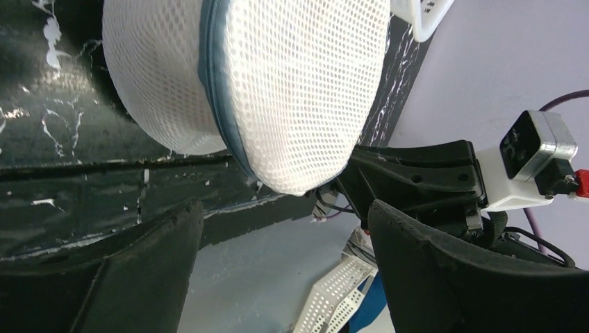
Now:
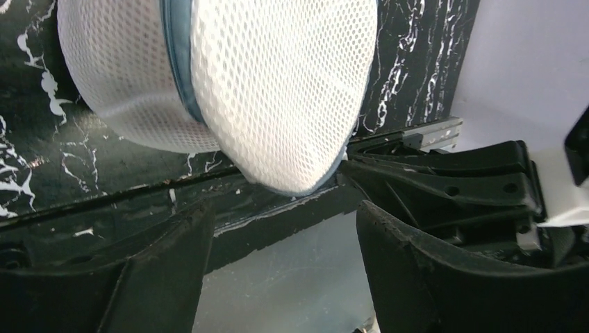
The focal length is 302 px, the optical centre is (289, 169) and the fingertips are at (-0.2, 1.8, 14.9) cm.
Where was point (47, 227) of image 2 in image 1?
[4, 189]
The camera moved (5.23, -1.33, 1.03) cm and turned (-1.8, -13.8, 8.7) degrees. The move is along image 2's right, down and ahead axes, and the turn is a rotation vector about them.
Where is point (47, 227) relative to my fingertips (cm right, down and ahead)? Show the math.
Match in image 1: (4, 189)
Lens distortion: small
Without the rotation = (4, 189) rotated by (1.8, 13.8, -8.7) degrees = (123, 208)
Parallax in x = 123 − 47 = 76 px
Pixels from centre = 123 − 289 = -166 px
Depth = (focal length × move right − pixels from centre × move ahead) ÷ parallax = (302 × 5.23 − (-166) × 1.03) ÷ 76 = (1579.46 − (-170.98)) ÷ 76 = 1750.44 ÷ 76 = 23.0 cm
Right of the camera ≈ -18.7 cm
Down from the camera ≈ 4.5 cm
Offset = (right, down, depth) − fingertips = (-18.7, 4.5, 23.0) − (-0.2, 1.8, 14.9) = (-18.5, 2.7, 8.1) cm
Would the fingertips close on that exact spot? no
